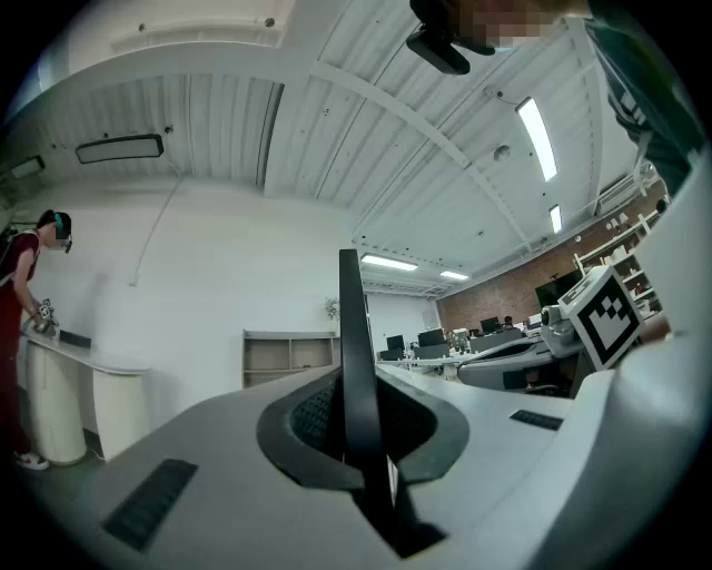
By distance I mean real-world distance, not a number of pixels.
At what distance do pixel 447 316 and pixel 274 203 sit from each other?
618.3 cm

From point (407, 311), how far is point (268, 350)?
4.919m

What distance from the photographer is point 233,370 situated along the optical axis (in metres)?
1.070

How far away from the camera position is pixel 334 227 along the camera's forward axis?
2023mm

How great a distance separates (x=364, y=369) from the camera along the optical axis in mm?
88

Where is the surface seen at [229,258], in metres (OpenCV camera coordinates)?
(-1.162, -0.233, 1.317)

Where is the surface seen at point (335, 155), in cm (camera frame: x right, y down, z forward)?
(-23.7, -144.6, 160.3)

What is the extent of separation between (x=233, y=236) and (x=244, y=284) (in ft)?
1.705

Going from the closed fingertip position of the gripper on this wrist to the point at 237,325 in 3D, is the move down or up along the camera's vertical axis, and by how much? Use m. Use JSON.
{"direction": "down", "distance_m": 0.289}

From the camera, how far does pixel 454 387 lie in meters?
0.067

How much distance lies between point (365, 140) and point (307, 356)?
2219mm

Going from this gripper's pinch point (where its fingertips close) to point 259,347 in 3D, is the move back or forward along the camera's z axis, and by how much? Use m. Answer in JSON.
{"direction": "forward", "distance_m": 1.103}

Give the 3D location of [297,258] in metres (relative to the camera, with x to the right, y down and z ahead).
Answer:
(-0.599, -0.258, 1.640)

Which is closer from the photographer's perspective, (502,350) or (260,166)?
(502,350)

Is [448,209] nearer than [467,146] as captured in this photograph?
No

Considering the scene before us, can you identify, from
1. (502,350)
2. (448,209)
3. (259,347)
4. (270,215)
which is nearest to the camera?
(502,350)

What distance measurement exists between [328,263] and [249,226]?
0.920 m

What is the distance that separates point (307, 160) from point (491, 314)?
6.325m

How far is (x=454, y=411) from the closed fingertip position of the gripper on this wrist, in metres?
0.066

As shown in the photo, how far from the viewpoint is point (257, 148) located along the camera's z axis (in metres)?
1.360

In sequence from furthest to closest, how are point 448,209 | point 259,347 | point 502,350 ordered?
point 448,209
point 259,347
point 502,350

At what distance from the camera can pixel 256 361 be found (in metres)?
1.164

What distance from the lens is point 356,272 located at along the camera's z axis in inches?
4.76

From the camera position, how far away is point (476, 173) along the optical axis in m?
1.744

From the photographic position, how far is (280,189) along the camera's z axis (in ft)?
6.192

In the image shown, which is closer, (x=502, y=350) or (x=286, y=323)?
(x=502, y=350)

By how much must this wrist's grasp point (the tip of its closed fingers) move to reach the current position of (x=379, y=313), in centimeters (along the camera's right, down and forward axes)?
(70.9, 84.7, 498.3)
